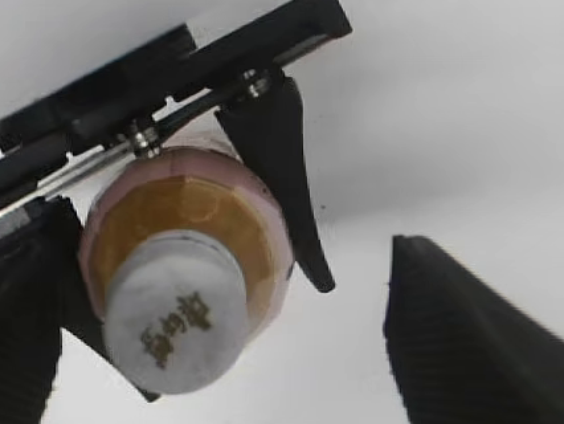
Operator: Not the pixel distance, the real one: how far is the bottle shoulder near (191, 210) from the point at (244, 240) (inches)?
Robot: 0.7 inches
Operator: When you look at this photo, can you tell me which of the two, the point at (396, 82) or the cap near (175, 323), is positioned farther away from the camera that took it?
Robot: the point at (396, 82)
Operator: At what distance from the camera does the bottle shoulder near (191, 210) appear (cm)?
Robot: 17.5 centimeters
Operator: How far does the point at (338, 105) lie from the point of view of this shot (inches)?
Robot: 13.8 inches
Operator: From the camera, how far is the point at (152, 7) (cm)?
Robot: 12.1 centimeters
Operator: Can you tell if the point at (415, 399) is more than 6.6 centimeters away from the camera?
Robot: yes
